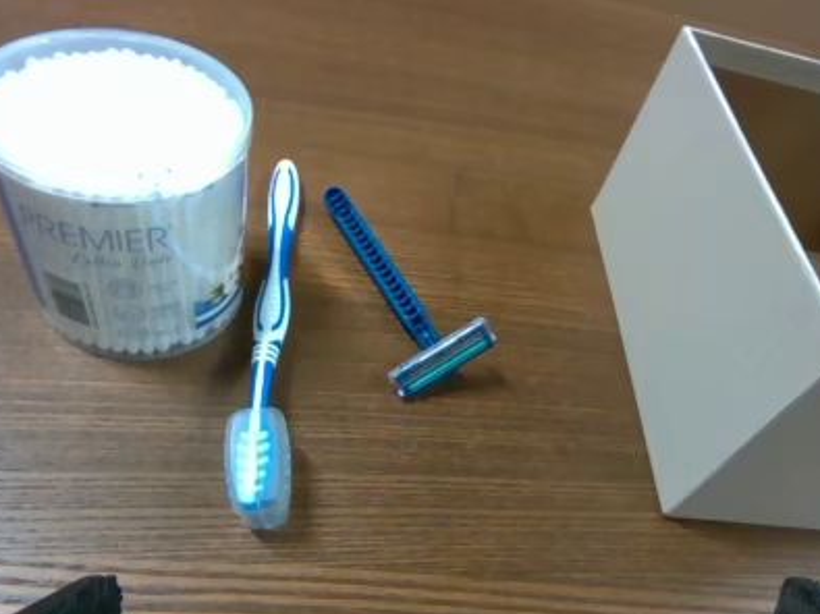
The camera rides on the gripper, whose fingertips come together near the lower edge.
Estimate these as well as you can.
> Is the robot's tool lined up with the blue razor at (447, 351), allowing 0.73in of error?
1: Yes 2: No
2
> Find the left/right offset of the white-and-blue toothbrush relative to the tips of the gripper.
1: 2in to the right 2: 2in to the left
2
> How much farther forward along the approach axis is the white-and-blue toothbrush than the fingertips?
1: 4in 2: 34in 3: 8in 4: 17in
1
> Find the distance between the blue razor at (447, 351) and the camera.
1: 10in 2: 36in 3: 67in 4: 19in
1
